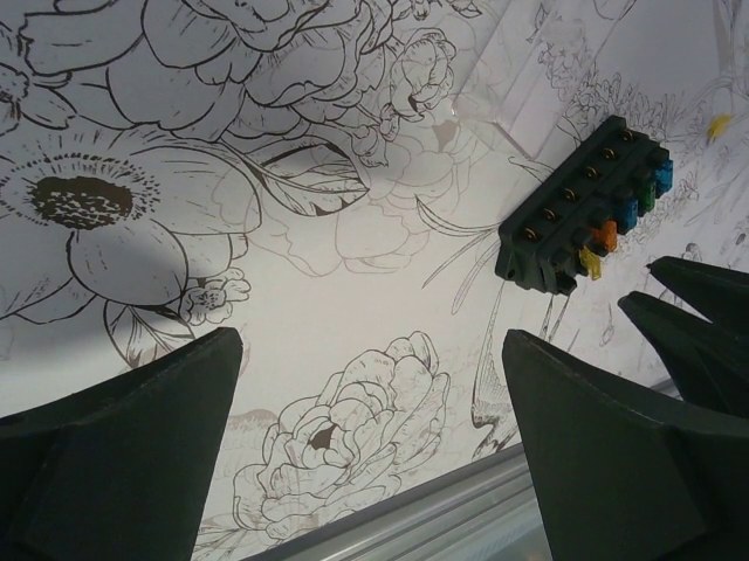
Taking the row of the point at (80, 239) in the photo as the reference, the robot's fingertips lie below it.
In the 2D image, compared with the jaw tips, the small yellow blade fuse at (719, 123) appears higher.
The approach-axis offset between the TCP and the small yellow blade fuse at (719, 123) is 22 centimeters.
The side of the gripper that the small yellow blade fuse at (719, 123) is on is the right.
